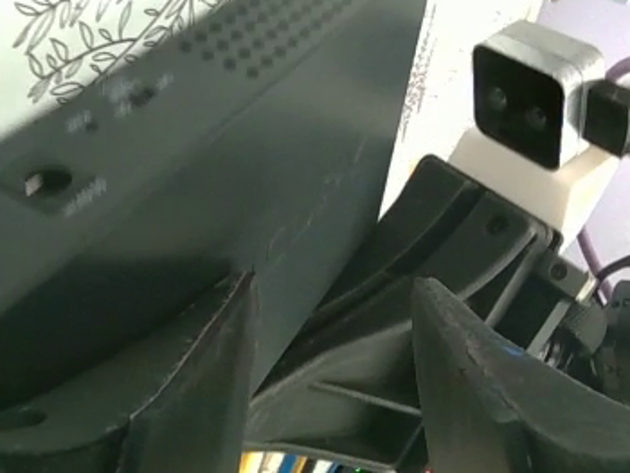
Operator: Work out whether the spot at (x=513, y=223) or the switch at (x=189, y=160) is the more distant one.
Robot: the spot at (x=513, y=223)
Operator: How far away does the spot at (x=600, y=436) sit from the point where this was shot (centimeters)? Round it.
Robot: about 7 centimetres
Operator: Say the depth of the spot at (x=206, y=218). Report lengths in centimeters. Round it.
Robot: about 13 centimetres
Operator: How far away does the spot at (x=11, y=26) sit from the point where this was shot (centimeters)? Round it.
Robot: about 10 centimetres
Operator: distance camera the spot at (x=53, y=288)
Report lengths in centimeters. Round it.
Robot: about 10 centimetres
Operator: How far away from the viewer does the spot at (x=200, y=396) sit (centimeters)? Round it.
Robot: about 9 centimetres
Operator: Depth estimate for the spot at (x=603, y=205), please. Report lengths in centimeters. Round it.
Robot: about 73 centimetres
